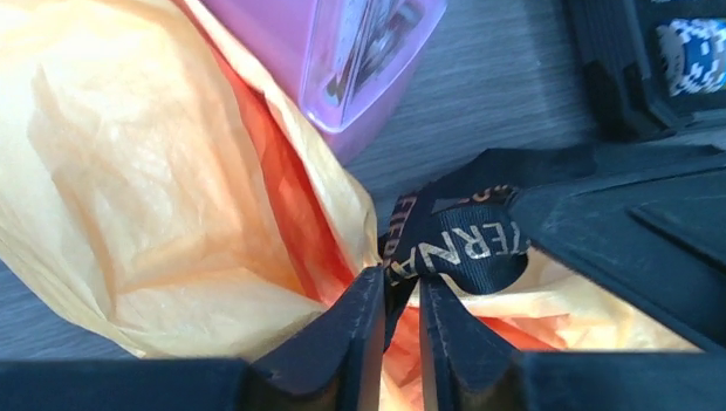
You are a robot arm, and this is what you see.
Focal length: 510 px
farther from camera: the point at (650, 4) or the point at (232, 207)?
the point at (650, 4)
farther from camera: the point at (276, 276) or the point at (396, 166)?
the point at (396, 166)
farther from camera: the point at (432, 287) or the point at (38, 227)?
the point at (38, 227)
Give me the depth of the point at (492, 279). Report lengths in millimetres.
167 millimeters
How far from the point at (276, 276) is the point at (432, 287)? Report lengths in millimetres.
78 millimeters
